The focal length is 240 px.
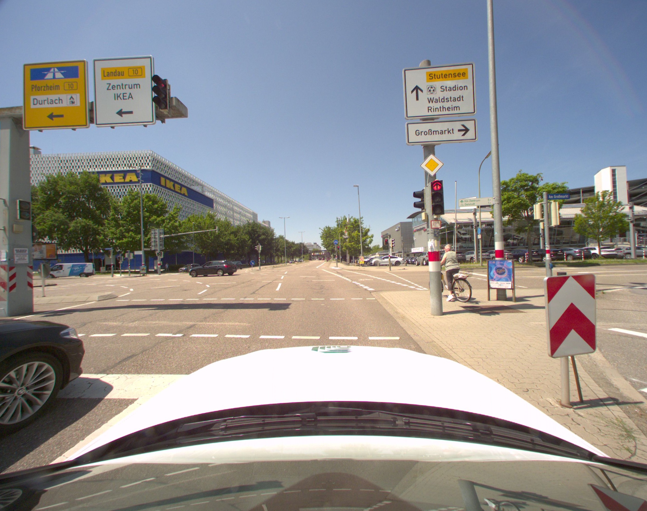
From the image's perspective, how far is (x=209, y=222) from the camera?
5410 centimetres

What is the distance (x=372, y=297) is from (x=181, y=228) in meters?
60.9

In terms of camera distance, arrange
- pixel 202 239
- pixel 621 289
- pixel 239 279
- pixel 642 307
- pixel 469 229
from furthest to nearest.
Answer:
pixel 202 239 → pixel 469 229 → pixel 239 279 → pixel 621 289 → pixel 642 307

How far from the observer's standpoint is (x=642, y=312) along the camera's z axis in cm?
561

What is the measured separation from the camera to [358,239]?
1301 inches

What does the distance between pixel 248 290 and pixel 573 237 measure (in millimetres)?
60086

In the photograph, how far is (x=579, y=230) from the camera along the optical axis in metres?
25.2

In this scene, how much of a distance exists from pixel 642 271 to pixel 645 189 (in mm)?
105574

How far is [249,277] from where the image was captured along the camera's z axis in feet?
61.2

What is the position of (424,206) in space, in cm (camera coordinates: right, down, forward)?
(251, -123, 629)

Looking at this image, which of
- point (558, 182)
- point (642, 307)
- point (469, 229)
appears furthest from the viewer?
point (469, 229)

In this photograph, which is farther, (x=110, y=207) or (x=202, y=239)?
(x=202, y=239)

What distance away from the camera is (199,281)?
55.0 feet

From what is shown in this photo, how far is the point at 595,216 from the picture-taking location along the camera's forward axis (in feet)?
76.9

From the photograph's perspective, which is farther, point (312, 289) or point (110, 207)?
point (110, 207)

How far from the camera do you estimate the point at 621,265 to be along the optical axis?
17723 mm

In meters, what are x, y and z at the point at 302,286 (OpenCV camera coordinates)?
(-1.28, 1.59, 12.22)

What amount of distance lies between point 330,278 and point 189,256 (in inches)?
2834

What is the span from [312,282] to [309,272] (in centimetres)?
919

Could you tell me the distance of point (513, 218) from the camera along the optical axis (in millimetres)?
21998

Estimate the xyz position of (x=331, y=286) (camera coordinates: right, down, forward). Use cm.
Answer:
(18, 156, 1201)

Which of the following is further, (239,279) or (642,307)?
(239,279)

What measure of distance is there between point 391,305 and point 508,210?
1813cm
